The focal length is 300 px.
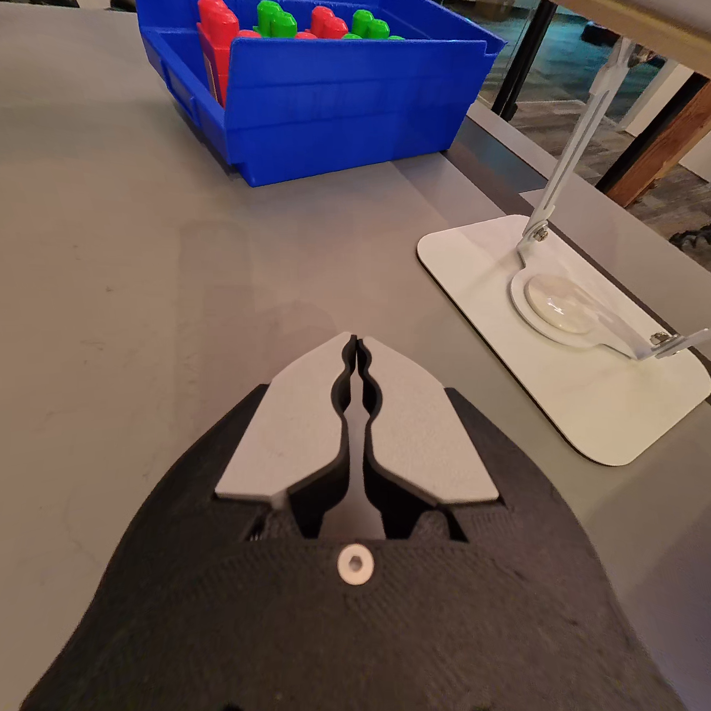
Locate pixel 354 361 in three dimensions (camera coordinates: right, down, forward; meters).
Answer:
(-0.001, 0.002, 0.123)

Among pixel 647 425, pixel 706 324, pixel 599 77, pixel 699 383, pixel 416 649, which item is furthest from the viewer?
pixel 706 324

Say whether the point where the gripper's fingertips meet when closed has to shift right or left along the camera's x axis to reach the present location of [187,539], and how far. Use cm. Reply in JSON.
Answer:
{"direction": "left", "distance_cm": 3.3}

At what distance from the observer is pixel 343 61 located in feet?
0.74

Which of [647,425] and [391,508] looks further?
[647,425]

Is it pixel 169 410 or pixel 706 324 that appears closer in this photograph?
pixel 169 410

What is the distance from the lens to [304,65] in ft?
0.70

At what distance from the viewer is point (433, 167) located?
353 mm

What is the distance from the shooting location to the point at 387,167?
1.101 ft

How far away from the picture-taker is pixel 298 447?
75 mm

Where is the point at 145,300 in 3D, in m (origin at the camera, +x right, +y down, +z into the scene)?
(-0.138, -0.036, 0.196)

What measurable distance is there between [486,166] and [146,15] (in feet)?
1.26

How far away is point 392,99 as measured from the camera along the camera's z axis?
0.909 feet

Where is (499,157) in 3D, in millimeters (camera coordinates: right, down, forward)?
(191, -262, 395)

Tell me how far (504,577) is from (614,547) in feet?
0.58

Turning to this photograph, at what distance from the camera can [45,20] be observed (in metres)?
0.38

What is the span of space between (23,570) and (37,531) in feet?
0.04

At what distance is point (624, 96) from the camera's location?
3.44m

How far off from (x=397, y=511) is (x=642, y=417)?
9.23 inches

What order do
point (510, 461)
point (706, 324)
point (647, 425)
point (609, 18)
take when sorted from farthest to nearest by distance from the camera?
point (706, 324), point (647, 425), point (609, 18), point (510, 461)

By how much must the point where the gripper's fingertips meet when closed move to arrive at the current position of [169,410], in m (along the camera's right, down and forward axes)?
(-0.102, 0.037, 0.018)

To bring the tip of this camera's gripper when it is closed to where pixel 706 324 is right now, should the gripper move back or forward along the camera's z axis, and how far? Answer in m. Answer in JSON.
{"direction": "forward", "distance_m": 0.136}

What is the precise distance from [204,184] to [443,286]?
22.9 cm

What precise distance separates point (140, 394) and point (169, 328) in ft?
0.15

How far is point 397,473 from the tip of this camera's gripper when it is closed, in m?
0.08

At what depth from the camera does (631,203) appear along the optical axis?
2087mm

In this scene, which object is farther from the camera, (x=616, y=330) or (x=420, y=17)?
(x=420, y=17)
